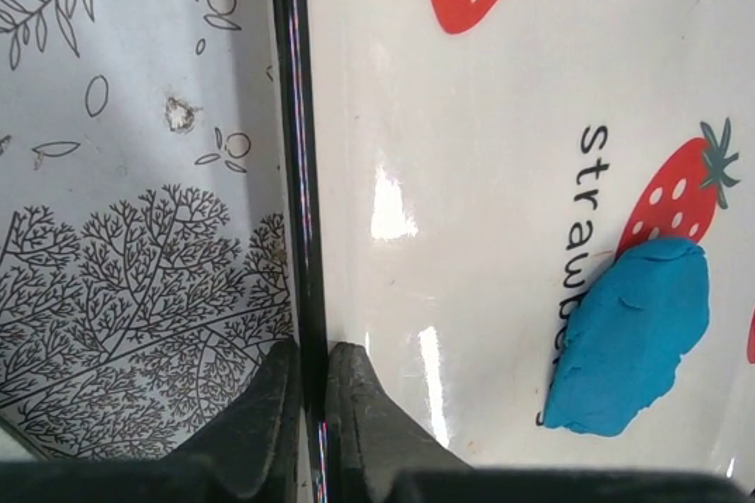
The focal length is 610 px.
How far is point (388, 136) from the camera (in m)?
0.144
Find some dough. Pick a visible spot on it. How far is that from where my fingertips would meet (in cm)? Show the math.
Where the fingertips would meet: pixel (321, 356), depth ≈ 14.9 cm
Dough: pixel (640, 316), depth ≈ 20.4 cm
Ahead = object depth - fingertip depth = 20.4 - 14.9 = 5.5 cm
Right of the fingertips ≈ 10.7 cm
Down from the fingertips ≈ -0.6 cm
Distance = sqrt(ahead^2 + right^2 + down^2) = sqrt(5.5^2 + 10.7^2 + (-0.6)^2) = 12.0 cm
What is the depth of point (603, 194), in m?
0.189
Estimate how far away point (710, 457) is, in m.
0.311
